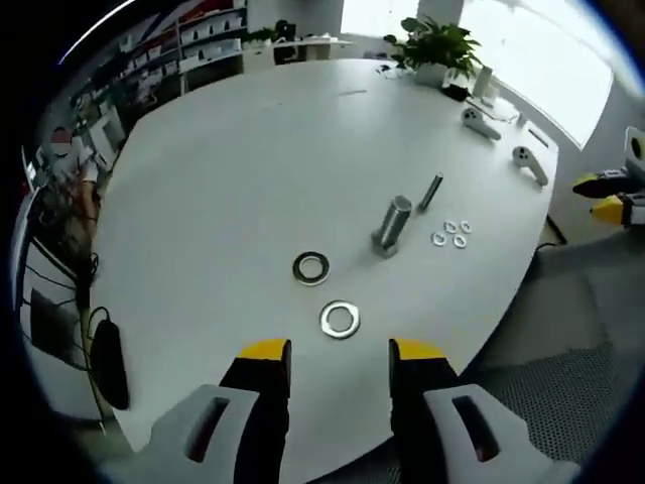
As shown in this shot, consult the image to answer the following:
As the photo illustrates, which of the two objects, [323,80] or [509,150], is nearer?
[509,150]

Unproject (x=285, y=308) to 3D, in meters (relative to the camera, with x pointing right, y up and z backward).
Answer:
(-0.048, -0.058, -0.188)

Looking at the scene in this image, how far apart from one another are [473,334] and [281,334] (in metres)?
0.19

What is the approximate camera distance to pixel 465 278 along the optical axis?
8.38 inches

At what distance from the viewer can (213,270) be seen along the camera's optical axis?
20.0 cm

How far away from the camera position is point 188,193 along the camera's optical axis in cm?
25.9

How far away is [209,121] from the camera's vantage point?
0.39 m

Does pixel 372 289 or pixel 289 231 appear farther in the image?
pixel 289 231

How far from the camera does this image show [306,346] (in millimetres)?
171

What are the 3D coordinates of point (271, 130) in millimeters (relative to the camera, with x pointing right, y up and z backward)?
(-125, 218, -350)

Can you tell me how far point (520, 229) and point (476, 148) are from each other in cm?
23.7

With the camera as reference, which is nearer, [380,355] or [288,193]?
[380,355]

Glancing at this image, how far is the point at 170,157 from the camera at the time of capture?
0.31 m

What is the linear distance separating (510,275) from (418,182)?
192 mm

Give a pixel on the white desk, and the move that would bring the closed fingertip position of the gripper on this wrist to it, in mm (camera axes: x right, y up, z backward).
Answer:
(203,182), offset (-204, 148, -146)

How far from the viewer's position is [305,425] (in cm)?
13.2

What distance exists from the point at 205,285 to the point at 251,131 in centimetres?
31.0

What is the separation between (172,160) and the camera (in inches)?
12.02
